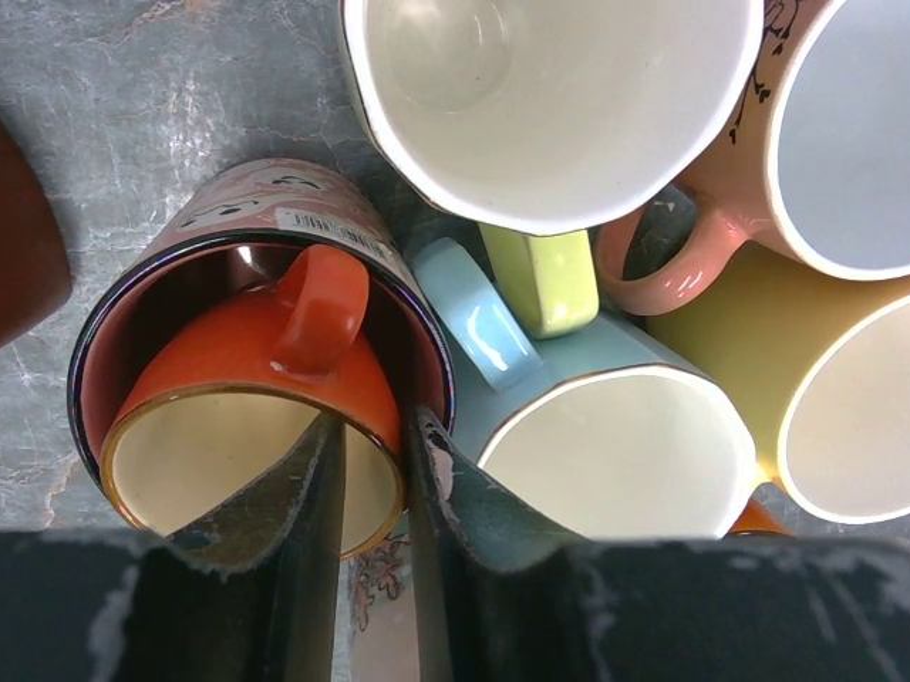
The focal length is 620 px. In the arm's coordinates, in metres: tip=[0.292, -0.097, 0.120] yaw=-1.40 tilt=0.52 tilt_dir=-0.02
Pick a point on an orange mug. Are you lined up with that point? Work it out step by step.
Orange mug: at (269, 361)
Going straight down, the gripper lands at: (374, 419)
Offset right in the picture ≈ -0.022 m
Offset up in the picture ≈ 0.026 m
Picture right, in the arm's axes = (cos(yaw), sin(yaw)) = (cos(-1.40), sin(-1.40)) = (0.170, -0.985)
Picture up, in the arm's axes = (-sin(yaw), cos(yaw)) = (0.985, 0.170)
Move = offset right × picture right + offset up × picture up = -0.022 × (0.170, -0.985) + 0.026 × (0.985, 0.170) = (0.022, 0.026) m
Target = tip + move = (0.292, -0.097) + (0.022, 0.026) = (0.314, -0.071) m
Length of the move = √(0.022² + 0.026²) = 0.034 m
Lined up (within 0.02 m)? 0.034 ≥ 0.02, so no
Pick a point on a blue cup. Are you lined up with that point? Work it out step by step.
Blue cup: at (600, 426)
Going straight down, the gripper lands at: (374, 419)
Offset right in the picture ≈ 0.085 m
Offset up in the picture ≈ -0.036 m
Picture right, in the arm's axes = (cos(yaw), sin(yaw)) = (cos(-1.40), sin(-1.40)) = (0.170, -0.985)
Picture up, in the arm's axes = (-sin(yaw), cos(yaw)) = (0.985, 0.170)
Move = offset right × picture right + offset up × picture up = 0.085 × (0.170, -0.985) + (-0.036) × (0.985, 0.170) = (-0.021, -0.090) m
Target = tip + move = (0.292, -0.097) + (-0.021, -0.090) = (0.271, -0.187) m
Length of the move = √((-0.021)² + (-0.090)²) = 0.092 m
Lined up (within 0.02 m)? 0.092 ≥ 0.02, so no
